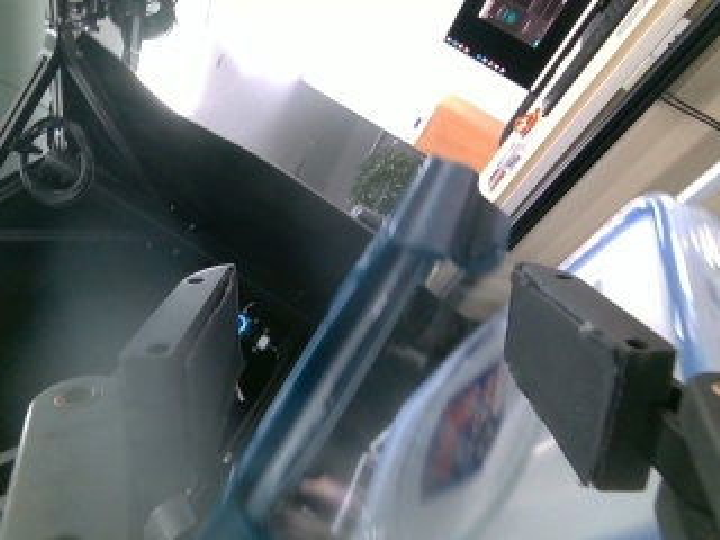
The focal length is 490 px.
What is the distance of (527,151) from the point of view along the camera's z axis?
4.668 feet

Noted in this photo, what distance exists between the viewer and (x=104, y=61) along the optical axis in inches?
55.83

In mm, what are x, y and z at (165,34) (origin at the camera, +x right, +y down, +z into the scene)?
(-690, -833, 1685)

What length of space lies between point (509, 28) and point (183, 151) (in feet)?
3.54

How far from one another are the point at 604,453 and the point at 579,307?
23mm

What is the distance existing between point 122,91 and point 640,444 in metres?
1.67

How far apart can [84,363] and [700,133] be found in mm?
1709

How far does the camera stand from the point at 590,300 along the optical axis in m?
0.09

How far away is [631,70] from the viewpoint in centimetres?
113.5

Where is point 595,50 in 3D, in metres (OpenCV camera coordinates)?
(0.627, -0.588, 1.339)

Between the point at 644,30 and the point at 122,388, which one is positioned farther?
the point at 644,30

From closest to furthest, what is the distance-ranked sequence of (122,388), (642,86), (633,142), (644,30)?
1. (122,388)
2. (642,86)
3. (644,30)
4. (633,142)

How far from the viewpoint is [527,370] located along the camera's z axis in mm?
99

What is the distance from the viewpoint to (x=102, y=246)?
1482 millimetres

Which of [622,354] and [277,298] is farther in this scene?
[277,298]

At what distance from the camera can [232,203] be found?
149.4 centimetres

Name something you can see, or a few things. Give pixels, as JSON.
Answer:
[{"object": "container wall", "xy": [691, 257]}]

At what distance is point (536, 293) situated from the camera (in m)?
0.10
